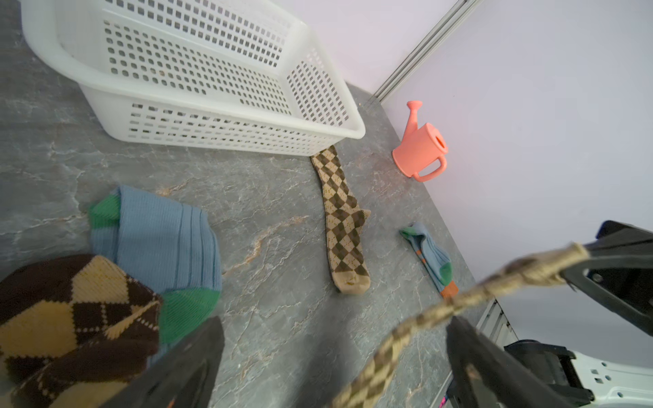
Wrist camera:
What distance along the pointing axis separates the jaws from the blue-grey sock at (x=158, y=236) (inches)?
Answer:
Approx. 4.2 in.
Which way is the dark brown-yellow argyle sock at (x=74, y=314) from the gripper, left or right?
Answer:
Left.
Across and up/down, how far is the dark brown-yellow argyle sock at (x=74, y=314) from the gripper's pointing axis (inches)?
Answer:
7.1 in left, 2.0 in down.
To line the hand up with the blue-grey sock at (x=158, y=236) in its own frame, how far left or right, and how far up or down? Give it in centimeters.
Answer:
15.3 cm left, 3.1 cm down.
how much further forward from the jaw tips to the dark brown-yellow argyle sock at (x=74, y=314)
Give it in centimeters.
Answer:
Approx. 4.8 cm.
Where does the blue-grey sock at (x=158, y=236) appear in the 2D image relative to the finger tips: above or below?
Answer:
Above.
